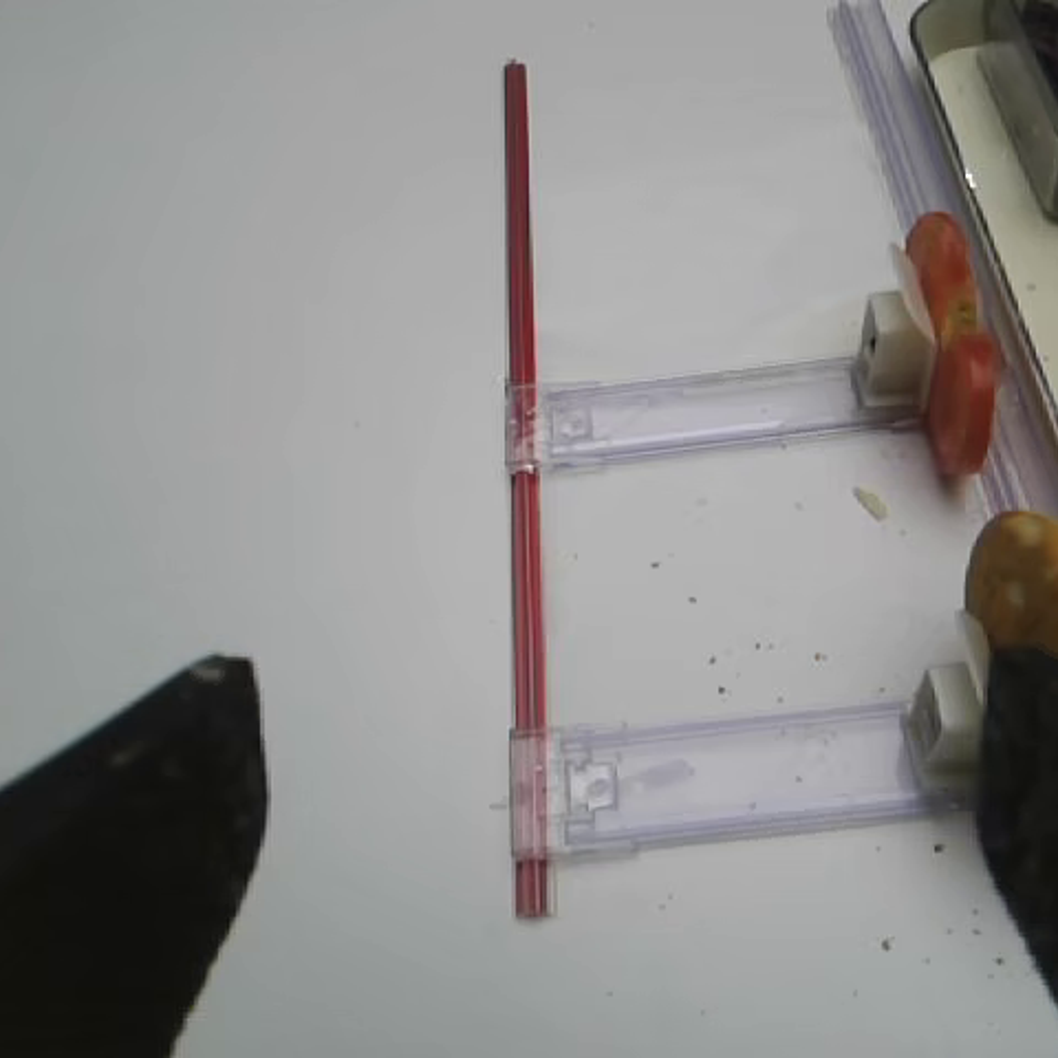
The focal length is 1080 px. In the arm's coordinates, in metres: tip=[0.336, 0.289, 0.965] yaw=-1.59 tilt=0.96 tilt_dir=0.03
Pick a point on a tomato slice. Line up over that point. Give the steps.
Tomato slice: pixel (968, 364)
Where the gripper would land: (668, 1003)
Offset right in the image ≈ 0.101 m
Offset up in the image ≈ 0.169 m
Image right, in the arm's axes = (cos(yaw), sin(yaw)) = (cos(-1.59), sin(-1.59)) = (-0.019, -1.000)
Image up, in the arm's axes = (-sin(yaw), cos(yaw)) = (1.000, -0.019)
Move = offset right × image right + offset up × image up = 0.101 × (-0.019, -1.000) + 0.169 × (1.000, -0.019) = (0.167, -0.104) m
Target = tip + move = (0.336, 0.289) + (0.167, -0.104) = (0.503, 0.185) m
Length of the move = √(0.167² + (-0.104)²) = 0.197 m
Lined up already (within 0.02 m)? 0.197 ≥ 0.02, so no
